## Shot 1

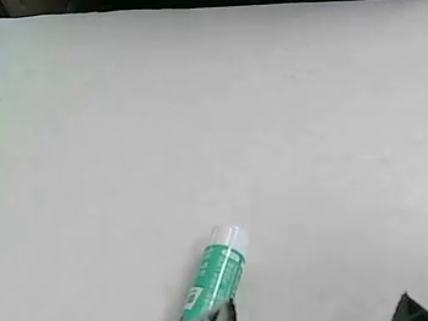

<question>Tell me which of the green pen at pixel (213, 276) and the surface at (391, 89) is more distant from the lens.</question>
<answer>the surface at (391, 89)</answer>
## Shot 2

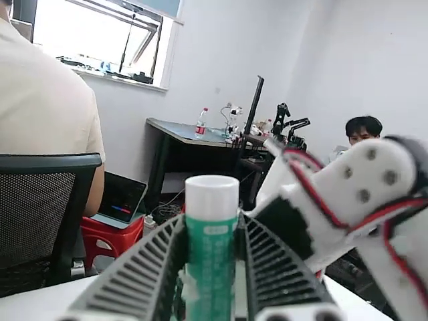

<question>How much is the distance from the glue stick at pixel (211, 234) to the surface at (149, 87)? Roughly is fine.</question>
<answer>roughly 98 inches</answer>
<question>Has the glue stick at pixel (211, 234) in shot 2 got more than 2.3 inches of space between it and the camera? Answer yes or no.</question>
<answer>yes</answer>
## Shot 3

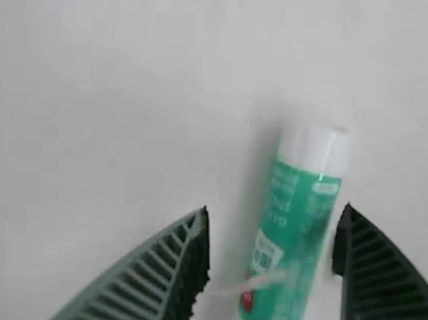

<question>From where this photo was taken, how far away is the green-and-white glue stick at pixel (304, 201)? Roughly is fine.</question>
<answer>roughly 5 inches</answer>
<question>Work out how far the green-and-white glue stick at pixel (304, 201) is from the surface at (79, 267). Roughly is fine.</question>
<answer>roughly 3 inches</answer>
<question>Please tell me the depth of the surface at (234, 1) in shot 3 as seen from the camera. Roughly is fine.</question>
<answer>roughly 6 inches</answer>
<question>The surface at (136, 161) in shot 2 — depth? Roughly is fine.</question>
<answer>roughly 102 inches</answer>
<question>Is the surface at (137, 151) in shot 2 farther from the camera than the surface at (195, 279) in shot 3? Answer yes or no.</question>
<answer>yes</answer>
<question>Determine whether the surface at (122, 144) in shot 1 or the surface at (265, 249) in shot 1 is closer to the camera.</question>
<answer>the surface at (265, 249) in shot 1</answer>
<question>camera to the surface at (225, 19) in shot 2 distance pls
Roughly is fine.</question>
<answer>roughly 102 inches</answer>
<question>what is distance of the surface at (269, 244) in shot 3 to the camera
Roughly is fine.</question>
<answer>roughly 5 inches</answer>
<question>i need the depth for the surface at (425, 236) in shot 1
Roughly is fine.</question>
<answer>roughly 10 inches</answer>
